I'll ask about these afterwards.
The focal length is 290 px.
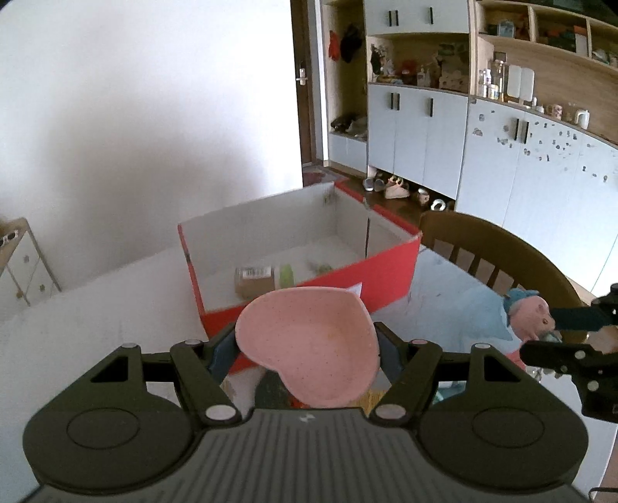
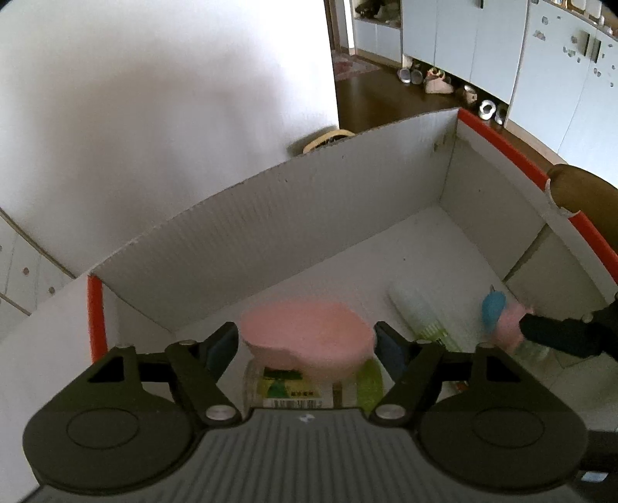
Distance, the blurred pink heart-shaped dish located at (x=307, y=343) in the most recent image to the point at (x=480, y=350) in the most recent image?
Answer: 7.7 centimeters.
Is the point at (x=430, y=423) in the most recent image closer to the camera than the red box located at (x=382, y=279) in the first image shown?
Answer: Yes.
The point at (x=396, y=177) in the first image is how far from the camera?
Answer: 239.0 centimeters.
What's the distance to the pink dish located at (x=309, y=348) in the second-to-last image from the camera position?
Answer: 13.4 centimeters.
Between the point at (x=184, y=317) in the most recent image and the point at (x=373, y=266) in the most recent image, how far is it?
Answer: 15.6 centimeters.
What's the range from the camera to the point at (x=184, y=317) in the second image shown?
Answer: 21.2 centimeters.
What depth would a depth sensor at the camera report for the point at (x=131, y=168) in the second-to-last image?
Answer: 92.7 centimeters.
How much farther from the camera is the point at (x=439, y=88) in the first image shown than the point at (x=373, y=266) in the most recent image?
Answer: 151.0 centimeters.
